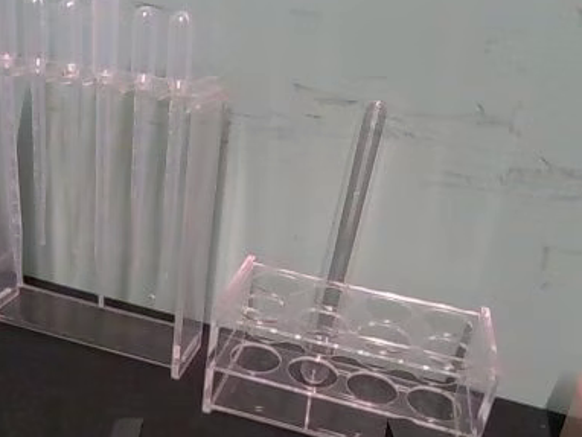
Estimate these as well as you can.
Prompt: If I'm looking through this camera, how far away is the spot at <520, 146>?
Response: 35.9cm

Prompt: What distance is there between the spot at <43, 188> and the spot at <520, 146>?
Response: 32.8cm

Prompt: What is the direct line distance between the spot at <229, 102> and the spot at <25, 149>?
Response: 16.3cm

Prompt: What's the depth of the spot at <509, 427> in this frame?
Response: 38.7cm

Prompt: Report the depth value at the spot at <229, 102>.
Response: 38.9cm

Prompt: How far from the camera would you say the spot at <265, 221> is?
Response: 41.0cm

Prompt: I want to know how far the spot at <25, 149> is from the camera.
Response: 43.0cm

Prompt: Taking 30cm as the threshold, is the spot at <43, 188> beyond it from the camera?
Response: yes

